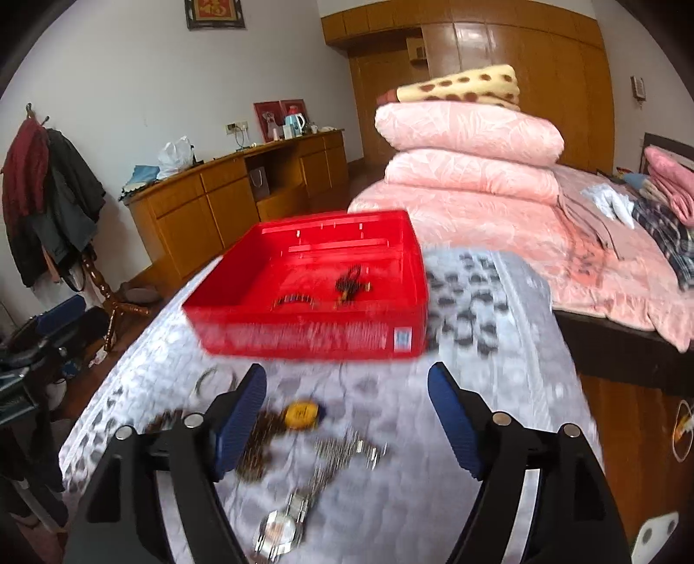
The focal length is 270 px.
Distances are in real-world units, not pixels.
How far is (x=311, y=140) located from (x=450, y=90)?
71.90 inches

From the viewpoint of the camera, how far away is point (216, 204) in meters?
1.523

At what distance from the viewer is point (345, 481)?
0.513ft

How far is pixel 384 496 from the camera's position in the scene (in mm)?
143

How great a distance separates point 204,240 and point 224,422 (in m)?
1.734

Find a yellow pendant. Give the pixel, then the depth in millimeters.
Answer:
(302, 414), 200 millimeters

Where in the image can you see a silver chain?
[343, 456]

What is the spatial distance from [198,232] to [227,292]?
4.690 ft

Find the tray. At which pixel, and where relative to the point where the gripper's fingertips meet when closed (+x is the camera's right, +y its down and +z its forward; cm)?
(304, 334), offset (-3.8, -0.2, 10.0)

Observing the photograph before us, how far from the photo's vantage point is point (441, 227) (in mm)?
678

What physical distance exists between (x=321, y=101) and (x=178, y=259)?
272.2 centimetres

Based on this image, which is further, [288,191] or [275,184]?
[275,184]

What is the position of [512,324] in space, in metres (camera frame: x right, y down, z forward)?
(0.180, 0.032, 0.248)

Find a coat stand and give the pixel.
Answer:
[99,283]

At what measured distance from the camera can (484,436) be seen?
0.212 ft

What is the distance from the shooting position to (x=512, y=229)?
1.931 feet

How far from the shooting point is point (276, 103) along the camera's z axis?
7.155 ft

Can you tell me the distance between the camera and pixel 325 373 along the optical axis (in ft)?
0.793

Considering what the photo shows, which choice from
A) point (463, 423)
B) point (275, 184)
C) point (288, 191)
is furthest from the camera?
point (275, 184)

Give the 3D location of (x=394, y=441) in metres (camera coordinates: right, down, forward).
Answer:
(0.036, 0.110, 0.178)

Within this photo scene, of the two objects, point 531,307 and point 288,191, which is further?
point 288,191

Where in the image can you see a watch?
[282,525]
